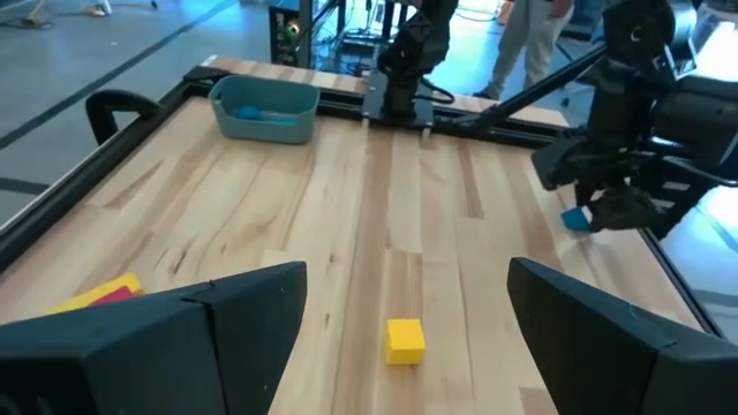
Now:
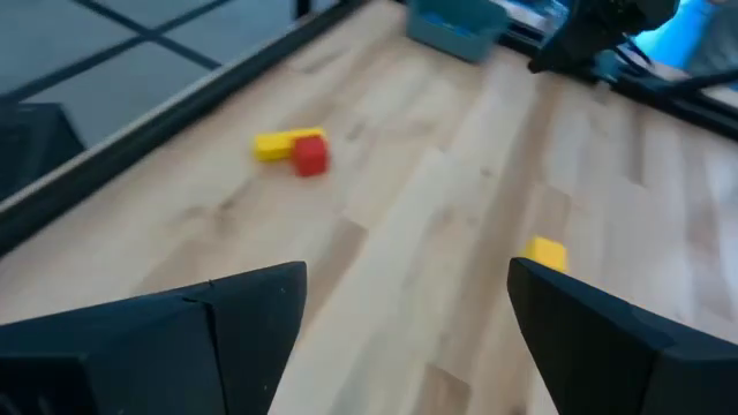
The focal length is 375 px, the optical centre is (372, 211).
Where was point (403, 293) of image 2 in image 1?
out of view
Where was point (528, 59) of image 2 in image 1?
[357, 122]
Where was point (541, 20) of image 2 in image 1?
[357, 81]
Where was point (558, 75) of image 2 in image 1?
[387, 131]
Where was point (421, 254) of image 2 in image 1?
hidden
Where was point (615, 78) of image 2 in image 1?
[432, 123]
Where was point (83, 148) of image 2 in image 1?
out of view
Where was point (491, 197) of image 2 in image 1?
[342, 284]
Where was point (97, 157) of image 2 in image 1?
out of view
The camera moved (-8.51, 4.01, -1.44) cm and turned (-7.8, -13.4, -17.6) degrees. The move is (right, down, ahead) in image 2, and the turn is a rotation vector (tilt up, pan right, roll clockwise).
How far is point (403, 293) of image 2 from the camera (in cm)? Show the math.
Same point in image 1: out of view, so can't triangulate
Estimated depth ≈ 32.1 cm
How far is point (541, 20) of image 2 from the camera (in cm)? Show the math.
Same point in image 1: (357, 81)
Lens distortion: small
Without the rotation = (357, 81) rotated by (7.8, 13.4, 17.6) degrees = (499, 32)
Parallax in x = 499 − 541 = -42 px
Pixels from centre = 499 − 372 = 127 px
Depth = (focal length × move right − pixels from centre × move ahead) ÷ parallax = (375 × (-8.51) − 127 × (-1.44)) ÷ (-42) = (-3191.25 − (-182.88)) ÷ (-42) = -3008.37 ÷ (-42) = 71.6 cm
